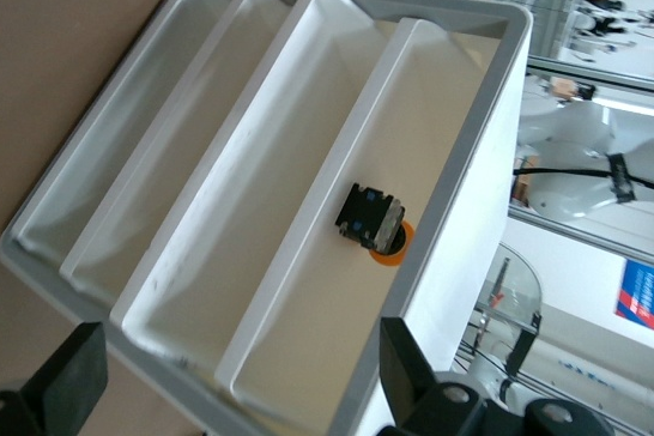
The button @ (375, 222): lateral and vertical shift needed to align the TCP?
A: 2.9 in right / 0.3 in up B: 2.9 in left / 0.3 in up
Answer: A
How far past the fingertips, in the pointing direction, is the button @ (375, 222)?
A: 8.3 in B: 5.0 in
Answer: B
